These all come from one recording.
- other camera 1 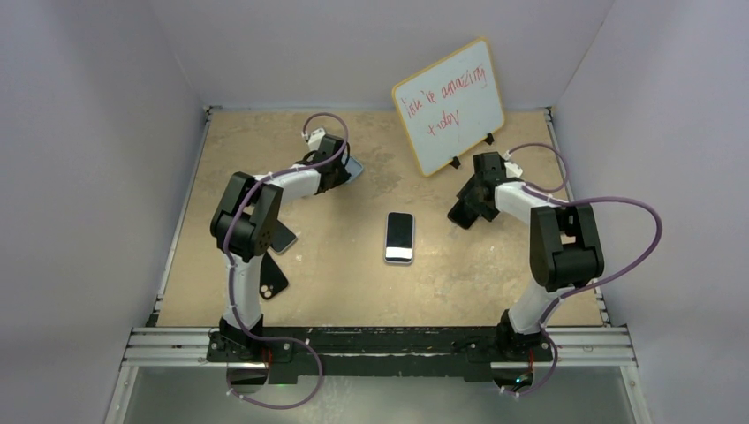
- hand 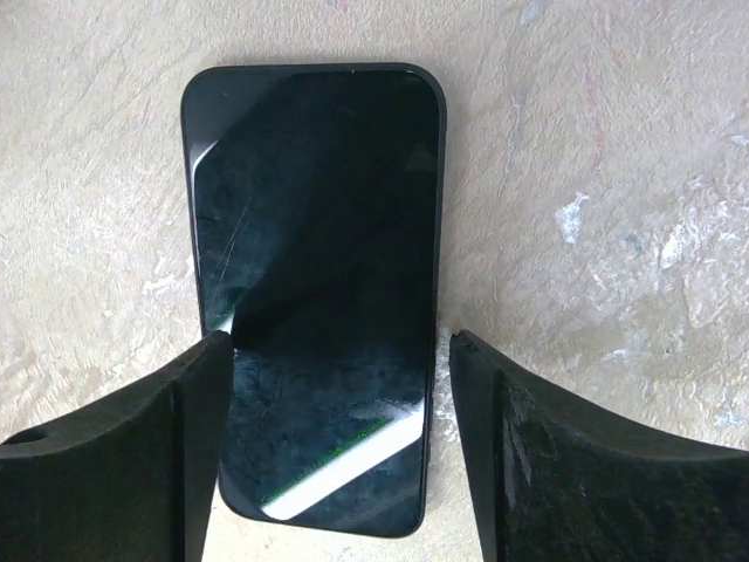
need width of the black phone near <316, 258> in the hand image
71 mm
